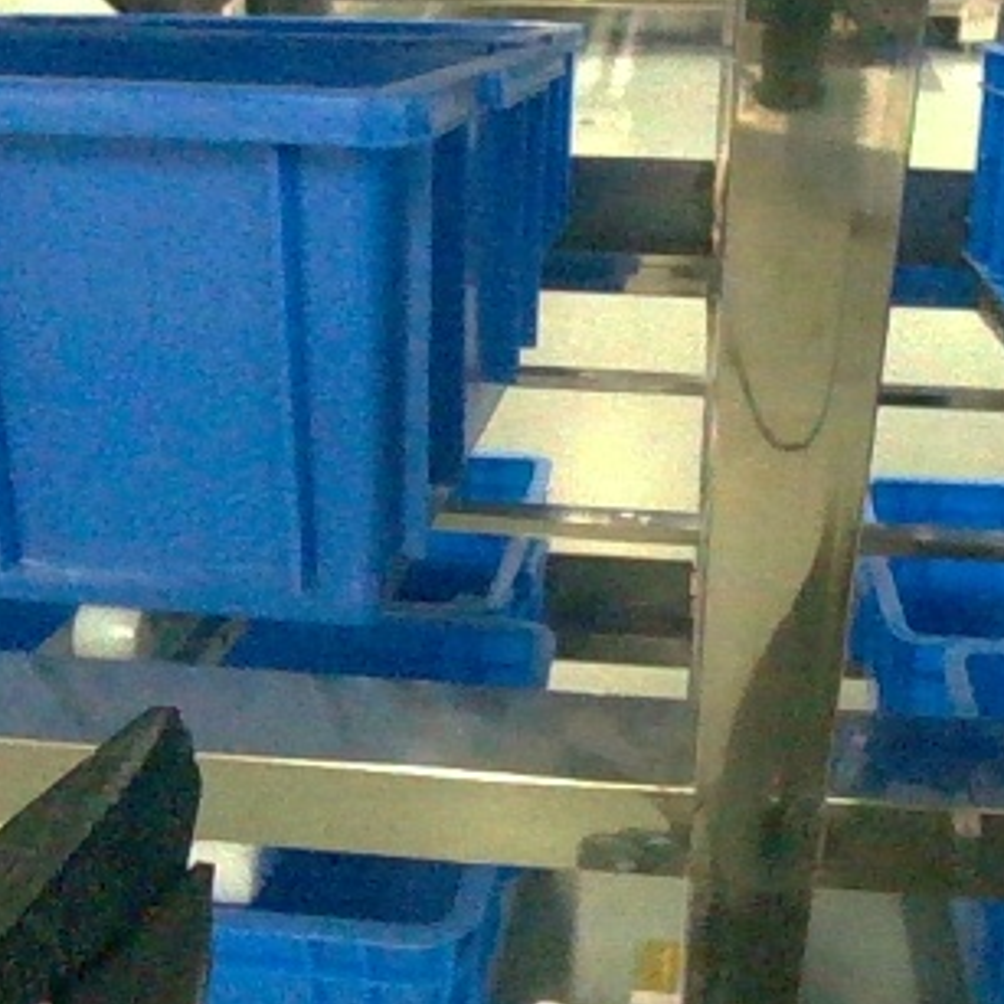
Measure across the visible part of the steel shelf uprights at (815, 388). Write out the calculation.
Actual size ~ 4.0 cm
Endpoints: (710, 377), (879, 396)
Size in the image = sqrt((879 - 710)**2 + (396 - 377)**2) = 170 px
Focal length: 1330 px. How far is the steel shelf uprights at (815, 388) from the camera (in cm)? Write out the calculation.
Depth = focal length * actual size / size in the image = 1330 * 4.0 / 170 = 31.3 cm
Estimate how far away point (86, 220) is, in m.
0.40
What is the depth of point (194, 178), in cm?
39.2
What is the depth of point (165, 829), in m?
0.09
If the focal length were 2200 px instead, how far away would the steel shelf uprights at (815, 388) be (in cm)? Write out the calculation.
Depth = focal length * actual size / size in the image = 2200 * 4.0 / 170 = 51.8 cm
